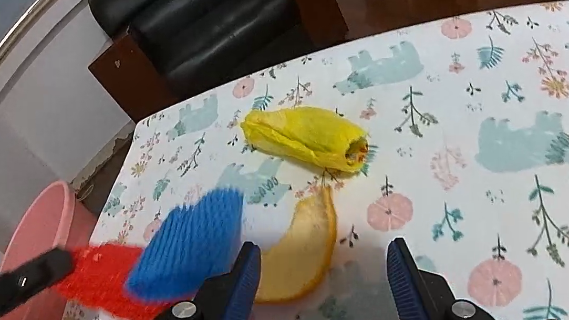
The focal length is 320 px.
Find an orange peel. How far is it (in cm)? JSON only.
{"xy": [303, 255], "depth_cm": 15.4}
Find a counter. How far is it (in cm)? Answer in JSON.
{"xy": [558, 155], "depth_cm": 13.0}
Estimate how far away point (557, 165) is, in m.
0.128
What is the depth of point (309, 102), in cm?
23.8
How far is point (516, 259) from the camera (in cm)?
11.3
